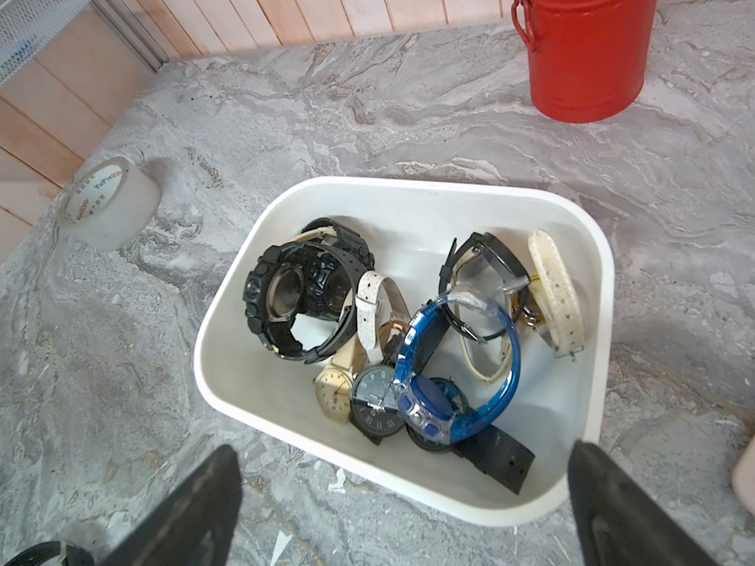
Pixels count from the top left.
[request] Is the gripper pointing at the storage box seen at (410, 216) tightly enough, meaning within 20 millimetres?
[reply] No
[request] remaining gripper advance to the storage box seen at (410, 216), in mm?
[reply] 213 millimetres
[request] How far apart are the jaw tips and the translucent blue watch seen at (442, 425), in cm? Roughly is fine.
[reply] 13 centimetres
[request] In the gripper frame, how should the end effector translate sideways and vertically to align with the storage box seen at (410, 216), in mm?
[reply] 1 millimetre left, then 31 millimetres down
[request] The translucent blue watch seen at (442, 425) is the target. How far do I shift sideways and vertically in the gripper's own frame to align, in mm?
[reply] 17 millimetres right, then 95 millimetres down
